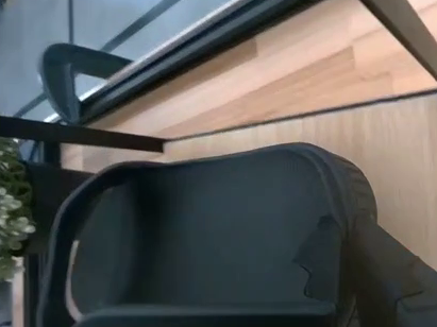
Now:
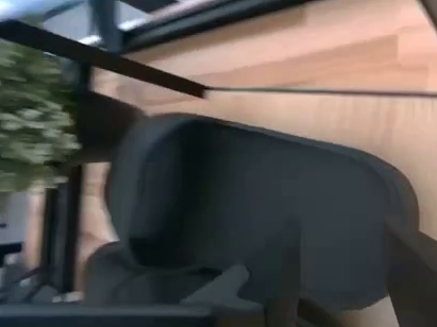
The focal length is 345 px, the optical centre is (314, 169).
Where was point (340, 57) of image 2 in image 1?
[299, 81]
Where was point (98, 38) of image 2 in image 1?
[58, 114]
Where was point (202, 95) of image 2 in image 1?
[162, 148]
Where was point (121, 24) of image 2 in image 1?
[79, 96]
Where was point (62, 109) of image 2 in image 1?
[6, 192]
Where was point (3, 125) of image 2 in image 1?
out of view
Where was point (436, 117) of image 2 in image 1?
[406, 120]
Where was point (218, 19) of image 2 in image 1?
[171, 69]
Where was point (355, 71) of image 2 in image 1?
[317, 92]
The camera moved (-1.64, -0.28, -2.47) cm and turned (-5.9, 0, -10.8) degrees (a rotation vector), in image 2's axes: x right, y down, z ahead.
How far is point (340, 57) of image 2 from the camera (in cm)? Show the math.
Same point in image 1: (299, 81)
Lens distortion: small
Without the rotation = (299, 81) rotated by (5.9, 0, 10.8) degrees = (319, 41)
Shift in x = 319 - 340 = -21 px
Pixels from centre = 319 - 314 = 5 px
Depth = (focal length × move right - pixels from centre × move ahead) / shift = (345 × (-1.64) - 5 × (-2.47)) / (-21) = (-565.8 - (-12.35)) / (-21) = -553.45 / (-21) = 26.4 cm
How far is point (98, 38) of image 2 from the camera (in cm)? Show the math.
Same point in image 1: (58, 114)
Lens distortion: small
Without the rotation = (58, 114) rotated by (5.9, 0, 10.8) degrees = (69, 28)
Shift in x = 69 - 98 = -29 px
Pixels from centre = 69 - 314 = -245 px
Depth = (focal length × move right - pixels from centre × move ahead) / shift = (345 × (-1.64) - (-245) × (-2.47)) / (-29) = (-565.8 - 605.15) / (-29) = -1170.95 / (-29) = 40.4 cm
